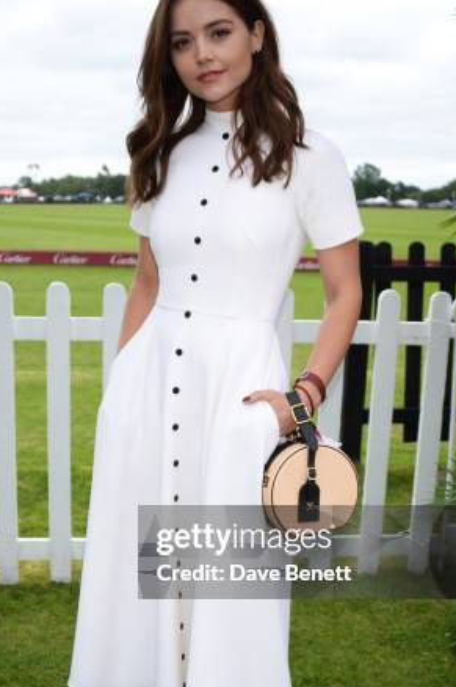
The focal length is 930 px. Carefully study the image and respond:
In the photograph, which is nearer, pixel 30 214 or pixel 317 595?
pixel 317 595

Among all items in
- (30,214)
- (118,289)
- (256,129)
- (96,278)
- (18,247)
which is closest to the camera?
(256,129)

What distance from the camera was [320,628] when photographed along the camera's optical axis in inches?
149

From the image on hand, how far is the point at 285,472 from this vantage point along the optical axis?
2210 millimetres

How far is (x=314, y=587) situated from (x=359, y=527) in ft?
1.32

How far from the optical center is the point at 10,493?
160 inches

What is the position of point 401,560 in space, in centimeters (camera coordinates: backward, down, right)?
(-445, 104, 84)

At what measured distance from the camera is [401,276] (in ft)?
19.1

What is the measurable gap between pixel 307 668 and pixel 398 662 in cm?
37

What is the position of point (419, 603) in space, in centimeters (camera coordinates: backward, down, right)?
(-412, 116, 86)

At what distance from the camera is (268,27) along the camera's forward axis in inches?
96.2

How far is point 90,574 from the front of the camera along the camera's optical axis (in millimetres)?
2569

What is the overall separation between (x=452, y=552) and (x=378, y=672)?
90 cm

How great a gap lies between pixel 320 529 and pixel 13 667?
5.56ft

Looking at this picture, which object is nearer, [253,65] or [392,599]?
[253,65]

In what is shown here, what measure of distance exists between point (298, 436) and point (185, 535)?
1.39 ft

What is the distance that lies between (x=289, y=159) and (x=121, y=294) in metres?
1.69

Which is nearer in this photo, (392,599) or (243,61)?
(243,61)

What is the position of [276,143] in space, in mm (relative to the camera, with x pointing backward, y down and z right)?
(-2340, -494, 120)

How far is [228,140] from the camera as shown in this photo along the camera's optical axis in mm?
2443

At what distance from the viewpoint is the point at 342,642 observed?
367 cm

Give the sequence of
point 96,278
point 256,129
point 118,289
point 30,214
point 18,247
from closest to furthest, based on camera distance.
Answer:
point 256,129 < point 118,289 < point 96,278 < point 18,247 < point 30,214

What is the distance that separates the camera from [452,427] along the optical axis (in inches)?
188
